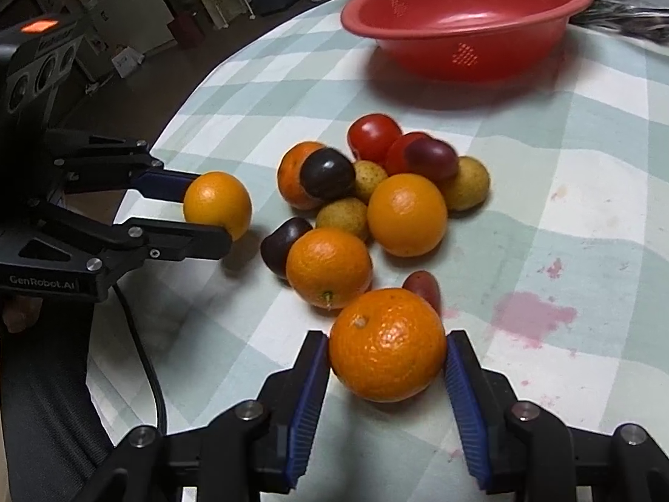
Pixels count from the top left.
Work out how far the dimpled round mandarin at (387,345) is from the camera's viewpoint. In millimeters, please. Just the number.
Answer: 105
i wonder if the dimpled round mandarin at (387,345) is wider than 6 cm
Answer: No
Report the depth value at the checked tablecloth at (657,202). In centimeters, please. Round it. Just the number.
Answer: 15
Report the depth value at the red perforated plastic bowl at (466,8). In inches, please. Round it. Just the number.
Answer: 12
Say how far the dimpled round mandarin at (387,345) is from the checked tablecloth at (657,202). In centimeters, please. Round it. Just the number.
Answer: 15
